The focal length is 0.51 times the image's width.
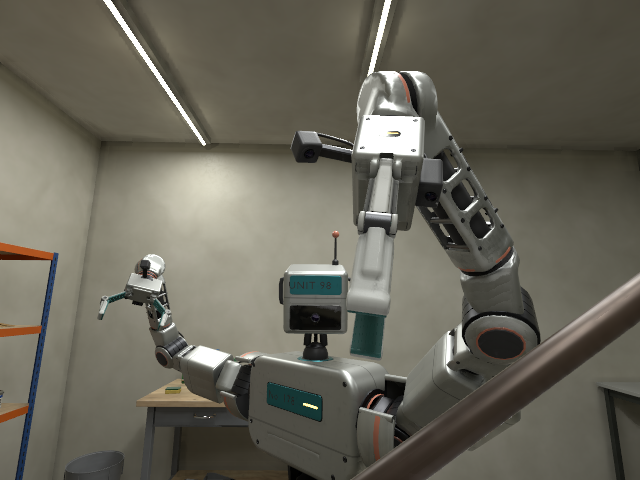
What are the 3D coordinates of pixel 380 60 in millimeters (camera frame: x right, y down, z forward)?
(363, -1077, 2022)

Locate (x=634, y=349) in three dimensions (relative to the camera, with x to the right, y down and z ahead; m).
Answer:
(2.698, 0.939, 2.890)

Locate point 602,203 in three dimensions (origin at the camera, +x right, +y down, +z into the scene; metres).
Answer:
(2.632, -0.340, 3.139)

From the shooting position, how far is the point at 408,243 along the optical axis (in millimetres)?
3031

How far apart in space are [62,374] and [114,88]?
2268 mm

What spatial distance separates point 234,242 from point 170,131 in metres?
1.130

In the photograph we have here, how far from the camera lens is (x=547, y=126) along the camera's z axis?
2.829m

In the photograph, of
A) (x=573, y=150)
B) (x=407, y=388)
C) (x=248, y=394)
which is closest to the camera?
(x=407, y=388)

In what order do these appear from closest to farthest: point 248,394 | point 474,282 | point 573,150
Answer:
1. point 474,282
2. point 248,394
3. point 573,150

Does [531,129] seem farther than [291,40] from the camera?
Yes

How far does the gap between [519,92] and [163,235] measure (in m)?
3.046

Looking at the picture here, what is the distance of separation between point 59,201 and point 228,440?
2.321 metres

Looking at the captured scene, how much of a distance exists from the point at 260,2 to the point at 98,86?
1.432 m

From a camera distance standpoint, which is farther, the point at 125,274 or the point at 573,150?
the point at 573,150

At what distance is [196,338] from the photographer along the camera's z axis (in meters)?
2.840

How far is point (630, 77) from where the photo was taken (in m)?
2.220

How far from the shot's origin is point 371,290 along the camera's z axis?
20.4 centimetres

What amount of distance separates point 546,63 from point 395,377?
231.1 centimetres

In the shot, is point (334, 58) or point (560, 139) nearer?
point (334, 58)

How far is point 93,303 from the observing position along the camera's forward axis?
287.9 cm

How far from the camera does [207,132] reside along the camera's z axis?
2.988 metres

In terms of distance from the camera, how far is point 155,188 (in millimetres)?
3085

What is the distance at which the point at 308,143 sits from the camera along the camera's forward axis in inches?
12.92
